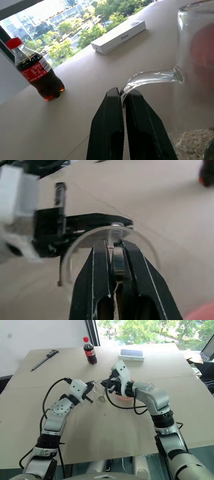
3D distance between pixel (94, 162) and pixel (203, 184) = 389 mm.
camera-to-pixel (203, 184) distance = 347 mm.
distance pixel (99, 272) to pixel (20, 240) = 133 mm.
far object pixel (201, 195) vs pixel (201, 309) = Pixel (201, 195).
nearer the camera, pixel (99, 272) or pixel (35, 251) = Pixel (99, 272).
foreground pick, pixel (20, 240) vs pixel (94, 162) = Pixel (20, 240).
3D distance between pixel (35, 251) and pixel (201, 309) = 186 mm.
